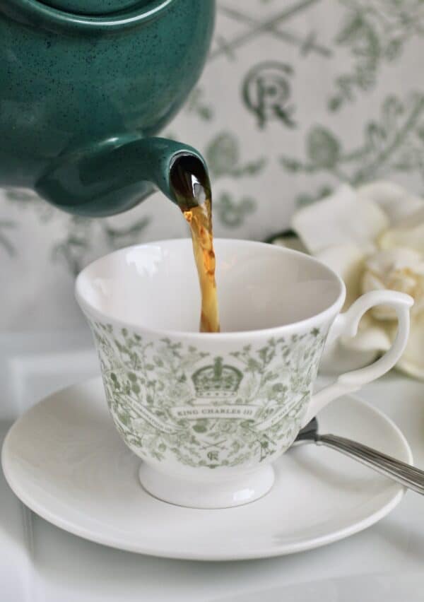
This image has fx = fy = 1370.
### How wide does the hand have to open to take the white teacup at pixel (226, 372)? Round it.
Approximately 4 in

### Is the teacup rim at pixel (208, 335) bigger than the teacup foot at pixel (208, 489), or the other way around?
The teacup rim

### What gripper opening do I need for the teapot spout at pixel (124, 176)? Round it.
Approximately 1 in

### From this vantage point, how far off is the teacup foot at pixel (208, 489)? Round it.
Approximately 19 in

